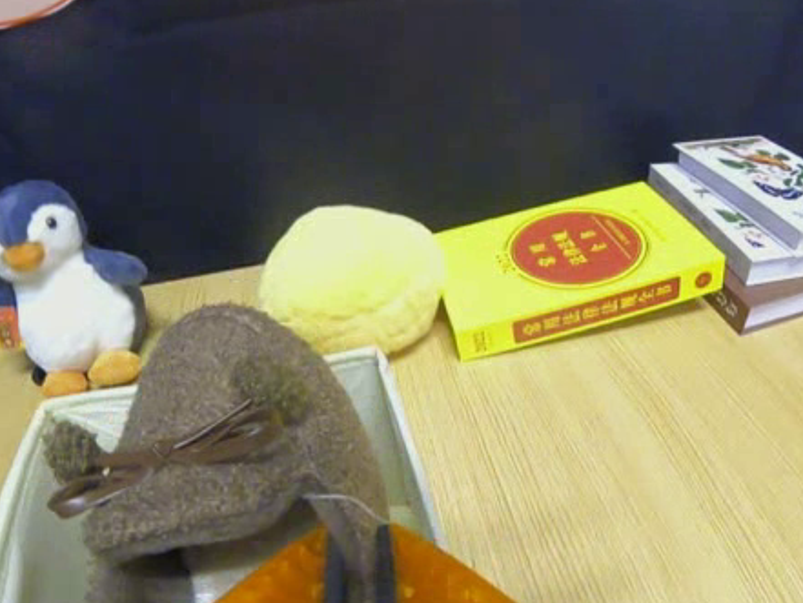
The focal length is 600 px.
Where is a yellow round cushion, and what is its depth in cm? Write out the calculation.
Position in the image: (352, 277)
Edges: (265, 263), (440, 300)
Size in the image = sqrt((440 - 265)^2 + (300 - 263)^2) = 179 px
Real size ≈ 14.8 cm
Depth = focal length * real size / size in the image = 600 * 14.8 / 179 = 49.6 cm
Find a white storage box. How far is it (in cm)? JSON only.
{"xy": [10, 556], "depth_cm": 20.1}
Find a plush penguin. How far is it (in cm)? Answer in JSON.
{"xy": [59, 286], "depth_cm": 46.8}
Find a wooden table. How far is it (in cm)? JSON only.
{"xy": [729, 501], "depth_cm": 33.3}
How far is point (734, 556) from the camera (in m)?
0.292
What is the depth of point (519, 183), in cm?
74.5
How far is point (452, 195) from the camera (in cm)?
74.7
